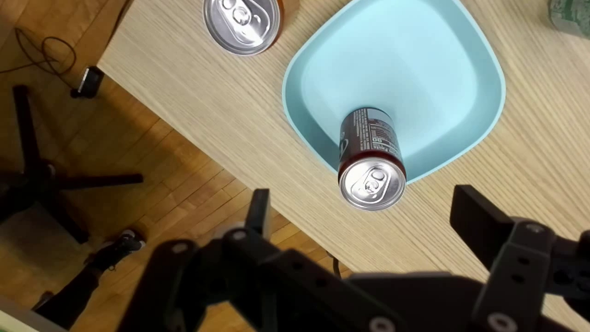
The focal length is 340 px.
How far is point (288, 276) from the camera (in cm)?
8.9
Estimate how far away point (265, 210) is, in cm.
13.7
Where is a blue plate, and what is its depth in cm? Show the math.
Location: (405, 60)
Endpoints: (311, 149), (477, 25)
Size in pixels = √((477 − 311)² + (149 − 25)²) = 207 px
True size ≈ 18.1 cm
Distance = focal length × true size / size in pixels = 340 × 18.1 / 207 = 29.7 cm
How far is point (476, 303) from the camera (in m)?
0.077
